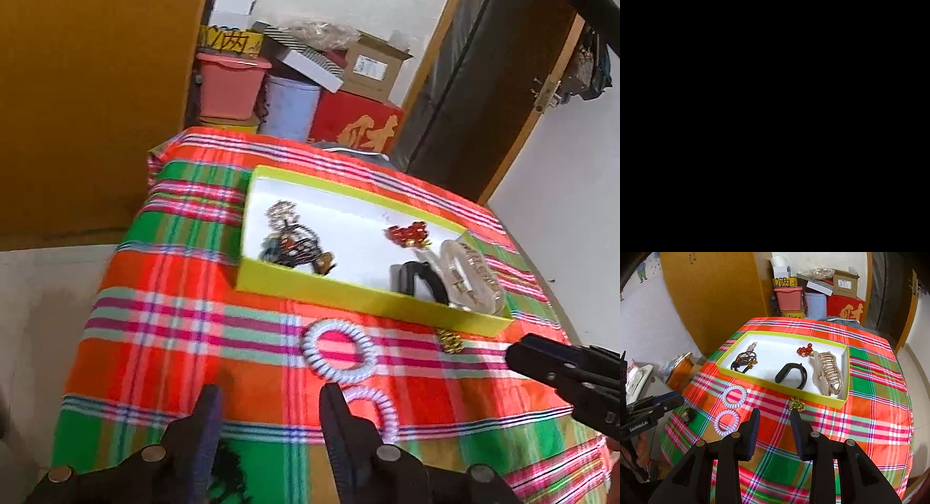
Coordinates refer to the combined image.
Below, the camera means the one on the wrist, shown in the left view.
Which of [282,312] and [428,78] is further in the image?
[428,78]

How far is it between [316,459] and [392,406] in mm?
66

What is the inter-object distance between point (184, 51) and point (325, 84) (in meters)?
0.54

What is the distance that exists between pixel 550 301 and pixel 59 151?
7.494 ft

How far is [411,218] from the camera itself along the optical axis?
0.38 metres

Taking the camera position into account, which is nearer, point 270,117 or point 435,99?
point 270,117

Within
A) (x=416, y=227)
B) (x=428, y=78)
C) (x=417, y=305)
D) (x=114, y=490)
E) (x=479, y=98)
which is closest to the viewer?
(x=114, y=490)

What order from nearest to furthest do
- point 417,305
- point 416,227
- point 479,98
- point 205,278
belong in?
point 205,278
point 417,305
point 416,227
point 479,98

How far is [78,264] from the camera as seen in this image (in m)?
0.76

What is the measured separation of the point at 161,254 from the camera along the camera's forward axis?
9.34 inches

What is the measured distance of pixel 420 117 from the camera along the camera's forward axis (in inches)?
68.85

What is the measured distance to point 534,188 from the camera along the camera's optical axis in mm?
1646

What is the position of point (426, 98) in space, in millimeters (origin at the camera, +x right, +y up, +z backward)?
(692, 917, -1661)

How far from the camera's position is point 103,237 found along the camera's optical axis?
0.81 meters

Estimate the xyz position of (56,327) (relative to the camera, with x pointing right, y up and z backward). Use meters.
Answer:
(-0.628, -0.162, -0.603)

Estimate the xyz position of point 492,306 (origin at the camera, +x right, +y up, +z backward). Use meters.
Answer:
(0.181, -0.046, -0.280)

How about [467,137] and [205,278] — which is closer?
[205,278]

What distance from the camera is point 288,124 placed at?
1054 mm

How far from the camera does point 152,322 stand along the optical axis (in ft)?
0.63

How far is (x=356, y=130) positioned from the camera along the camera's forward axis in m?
1.24

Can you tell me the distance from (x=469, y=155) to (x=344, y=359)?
228.6cm

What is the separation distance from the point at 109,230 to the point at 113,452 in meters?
0.85

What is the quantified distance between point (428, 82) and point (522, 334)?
5.609ft
